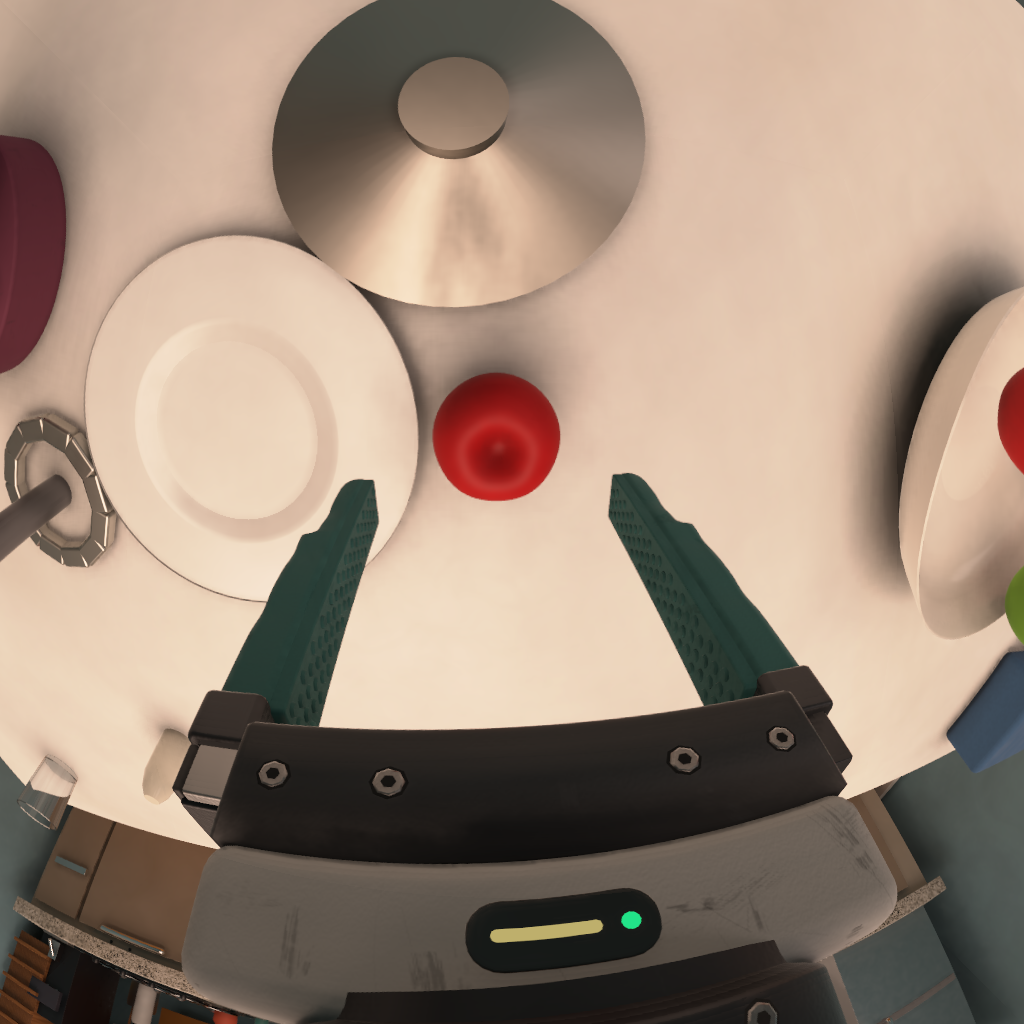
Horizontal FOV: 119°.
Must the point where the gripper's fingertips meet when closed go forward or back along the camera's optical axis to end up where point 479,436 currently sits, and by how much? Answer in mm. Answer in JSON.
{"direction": "forward", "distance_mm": 34}

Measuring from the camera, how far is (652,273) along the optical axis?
0.746 ft

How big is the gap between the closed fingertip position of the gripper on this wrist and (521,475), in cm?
4.5

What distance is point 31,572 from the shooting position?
277 mm

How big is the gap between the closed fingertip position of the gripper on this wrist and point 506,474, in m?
0.045

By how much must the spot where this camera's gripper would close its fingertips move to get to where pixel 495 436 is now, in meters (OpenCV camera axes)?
(-0.001, -0.027, 0.039)

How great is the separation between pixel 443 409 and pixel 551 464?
0.053 m

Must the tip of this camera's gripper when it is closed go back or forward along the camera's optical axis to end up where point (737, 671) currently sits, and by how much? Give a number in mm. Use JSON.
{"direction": "back", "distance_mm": 86}

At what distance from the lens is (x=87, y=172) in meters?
0.162

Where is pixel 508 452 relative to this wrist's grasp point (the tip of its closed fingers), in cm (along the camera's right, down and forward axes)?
(0.5, -2.1, 4.4)

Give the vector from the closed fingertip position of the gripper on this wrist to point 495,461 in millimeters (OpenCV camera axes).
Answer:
(-1, -17, 45)

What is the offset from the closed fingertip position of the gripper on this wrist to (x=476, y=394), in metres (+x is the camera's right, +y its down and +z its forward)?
(-0.009, -0.044, 0.033)

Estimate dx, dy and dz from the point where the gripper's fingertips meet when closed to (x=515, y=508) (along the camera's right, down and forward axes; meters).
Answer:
(0.008, 0.003, 0.115)

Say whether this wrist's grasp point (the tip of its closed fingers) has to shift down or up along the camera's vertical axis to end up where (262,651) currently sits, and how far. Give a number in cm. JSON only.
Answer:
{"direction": "down", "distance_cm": 3.2}

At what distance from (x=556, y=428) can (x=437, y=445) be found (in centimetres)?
5.2

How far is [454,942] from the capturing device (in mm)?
34

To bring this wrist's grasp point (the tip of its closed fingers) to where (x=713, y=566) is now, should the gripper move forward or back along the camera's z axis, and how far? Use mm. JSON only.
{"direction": "back", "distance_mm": 55}

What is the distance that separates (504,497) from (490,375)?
0.055 m

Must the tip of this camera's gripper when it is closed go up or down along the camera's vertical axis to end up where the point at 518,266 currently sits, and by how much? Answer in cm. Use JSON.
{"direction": "up", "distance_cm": 10.8}

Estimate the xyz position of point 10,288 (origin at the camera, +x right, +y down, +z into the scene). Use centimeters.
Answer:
(-27.8, -12.4, 14.8)
